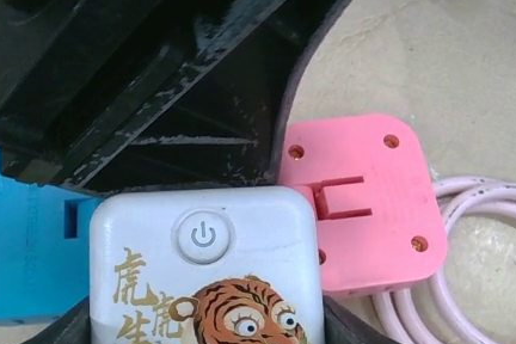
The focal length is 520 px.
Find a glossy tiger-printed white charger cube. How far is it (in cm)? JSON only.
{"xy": [206, 300], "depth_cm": 12.1}
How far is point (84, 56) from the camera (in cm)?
8.9
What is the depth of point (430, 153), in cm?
23.4
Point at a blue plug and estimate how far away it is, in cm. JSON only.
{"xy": [19, 228], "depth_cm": 17.5}
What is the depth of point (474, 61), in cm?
24.4
